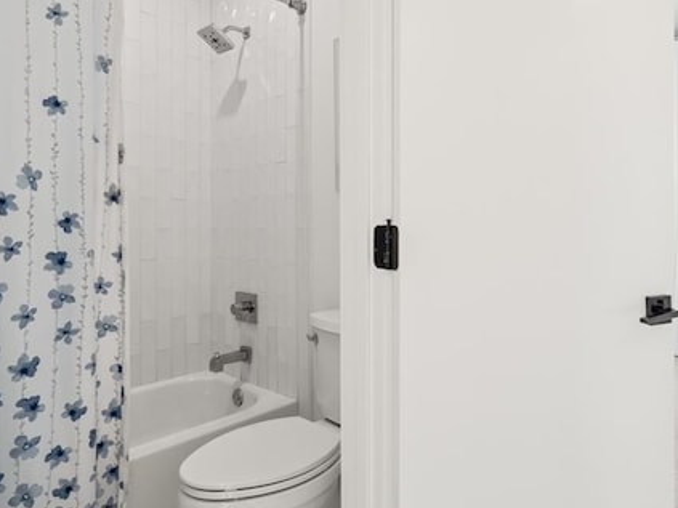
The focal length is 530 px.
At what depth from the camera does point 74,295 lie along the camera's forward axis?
1500 mm

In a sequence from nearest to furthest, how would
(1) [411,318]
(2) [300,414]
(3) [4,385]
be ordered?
(1) [411,318], (3) [4,385], (2) [300,414]

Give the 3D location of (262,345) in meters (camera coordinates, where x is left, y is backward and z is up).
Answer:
(0.33, -2.41, -0.40)

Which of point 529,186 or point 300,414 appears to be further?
point 300,414

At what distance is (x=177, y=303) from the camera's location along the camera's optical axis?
2.59m

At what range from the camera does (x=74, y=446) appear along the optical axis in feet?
4.99

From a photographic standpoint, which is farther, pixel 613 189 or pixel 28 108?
pixel 28 108

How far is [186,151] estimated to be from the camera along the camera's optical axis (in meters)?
2.59

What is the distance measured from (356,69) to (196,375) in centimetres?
199

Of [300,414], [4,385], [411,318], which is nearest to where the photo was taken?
[411,318]

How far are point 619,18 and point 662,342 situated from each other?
724 mm

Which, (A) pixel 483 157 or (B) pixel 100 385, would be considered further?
(B) pixel 100 385

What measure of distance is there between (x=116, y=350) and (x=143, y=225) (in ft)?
3.28

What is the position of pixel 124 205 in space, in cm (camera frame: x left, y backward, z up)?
(62, -160, 14)

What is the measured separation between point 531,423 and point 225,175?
6.41ft

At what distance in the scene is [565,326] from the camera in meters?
1.04

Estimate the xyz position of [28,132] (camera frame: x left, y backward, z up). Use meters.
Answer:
(0.78, -1.41, 0.31)

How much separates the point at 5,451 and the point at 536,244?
1.39 metres

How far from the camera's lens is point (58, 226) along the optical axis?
146cm

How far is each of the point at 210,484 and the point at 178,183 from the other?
1548 mm

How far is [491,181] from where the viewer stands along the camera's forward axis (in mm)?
972

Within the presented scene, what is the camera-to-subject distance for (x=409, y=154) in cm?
91

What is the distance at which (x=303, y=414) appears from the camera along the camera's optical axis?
7.28 ft
